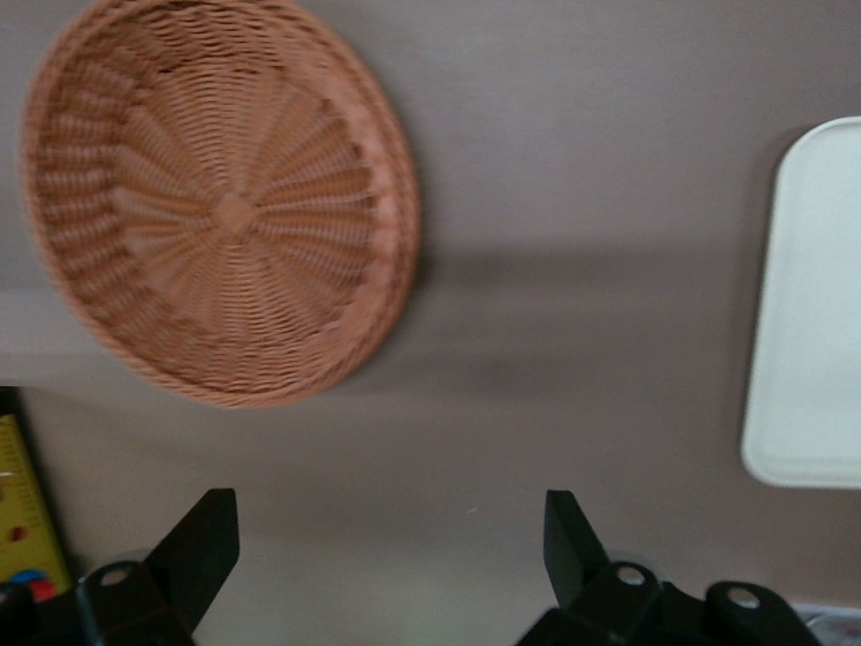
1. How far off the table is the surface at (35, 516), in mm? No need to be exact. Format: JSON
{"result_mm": 27}
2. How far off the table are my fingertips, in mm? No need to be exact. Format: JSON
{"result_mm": 260}
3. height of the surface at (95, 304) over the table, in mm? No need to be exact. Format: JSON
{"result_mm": 48}
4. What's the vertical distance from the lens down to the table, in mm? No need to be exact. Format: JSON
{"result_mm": 395}
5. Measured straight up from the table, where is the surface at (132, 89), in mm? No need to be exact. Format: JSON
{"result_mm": 19}
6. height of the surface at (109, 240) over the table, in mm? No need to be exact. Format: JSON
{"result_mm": 22}
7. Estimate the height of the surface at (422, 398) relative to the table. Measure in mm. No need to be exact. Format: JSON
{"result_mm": 0}
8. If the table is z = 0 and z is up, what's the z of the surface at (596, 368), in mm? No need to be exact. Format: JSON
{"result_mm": 0}
